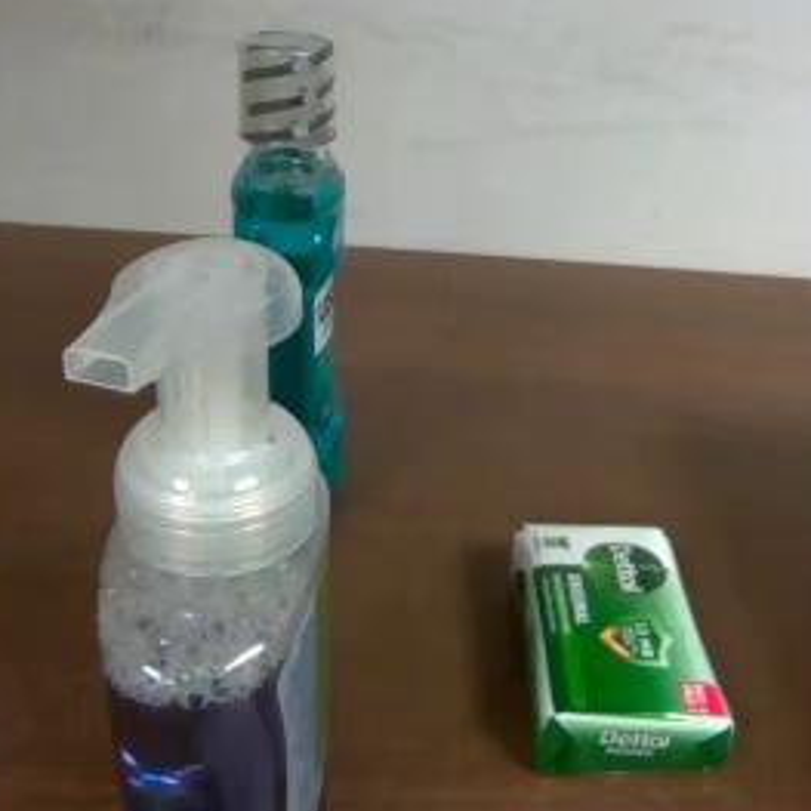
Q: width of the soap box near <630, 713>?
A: Best guess: 5.4 centimetres.
